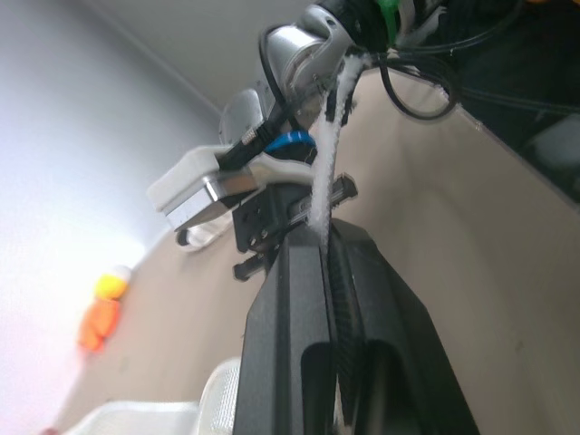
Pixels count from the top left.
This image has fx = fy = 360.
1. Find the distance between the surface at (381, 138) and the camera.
35.6 cm.
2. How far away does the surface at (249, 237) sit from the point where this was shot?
21.2 cm.
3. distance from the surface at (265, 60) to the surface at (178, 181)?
13.8 cm.
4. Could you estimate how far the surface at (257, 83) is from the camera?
26.9 cm.
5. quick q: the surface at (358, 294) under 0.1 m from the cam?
Yes.
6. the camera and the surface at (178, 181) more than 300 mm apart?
No.
